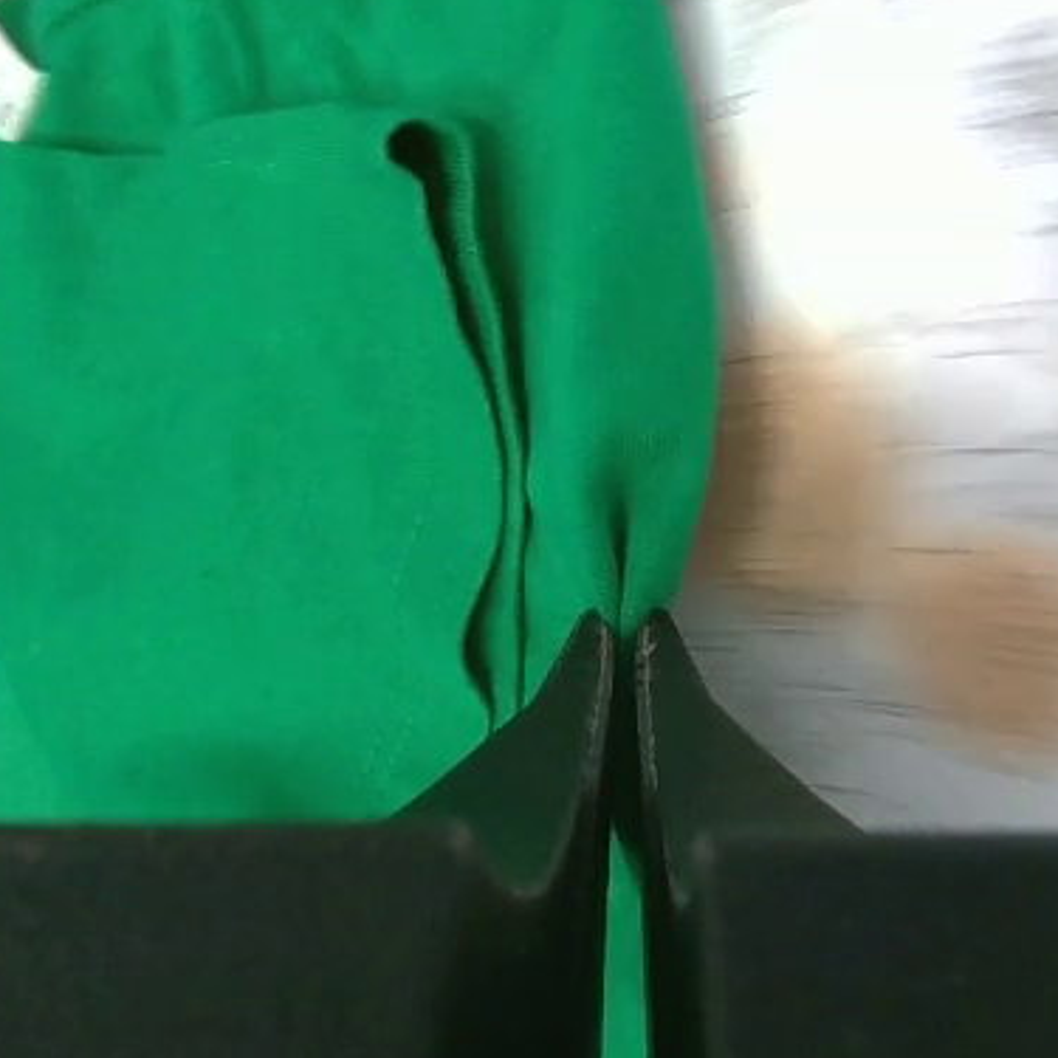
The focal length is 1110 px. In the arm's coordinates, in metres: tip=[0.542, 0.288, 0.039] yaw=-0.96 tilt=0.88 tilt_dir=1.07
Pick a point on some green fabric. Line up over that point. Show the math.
Green fabric: at (238, 416)
Spot straight below the gripper: (691, 607)
Offset right in the image ≈ -0.085 m
Offset up in the image ≈ 0.027 m
Image right, in the arm's axes = (cos(yaw), sin(yaw)) = (cos(-0.96), sin(-0.96)) = (0.574, -0.819)
Image up, in the arm's axes = (-sin(yaw), cos(yaw)) = (0.819, 0.574)
Move = offset right × image right + offset up × image up = -0.085 × (0.574, -0.819) + 0.027 × (0.819, 0.574) = (-0.027, 0.085) m
Goal = tip + move = (0.542, 0.288) + (-0.027, 0.085) = (0.515, 0.373) m
Distance to move = √((-0.027)² + 0.085²) = 0.089 m
Lined up before moving (within 0.02 m)? 0.089 ≥ 0.02, so no
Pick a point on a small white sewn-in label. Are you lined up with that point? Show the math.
Small white sewn-in label: at (1, 86)
Spot straight below the gripper: (691, 607)
Offset right in the image ≈ -0.147 m
Offset up in the image ≈ 0.092 m
Image right, in the arm's axes = (cos(yaw), sin(yaw)) = (cos(-0.96), sin(-0.96)) = (0.574, -0.819)
Image up, in the arm's axes = (-sin(yaw), cos(yaw)) = (0.819, 0.574)
Move = offset right × image right + offset up × image up = -0.147 × (0.574, -0.819) + 0.092 × (0.819, 0.574) = (-0.009, 0.173) m
Goal = tip + move = (0.542, 0.288) + (-0.009, 0.173) = (0.533, 0.461) m
Distance to move = √((-0.009)² + 0.173²) = 0.173 m
Lined up (within 0.02 m)? 0.173 ≥ 0.02, so no
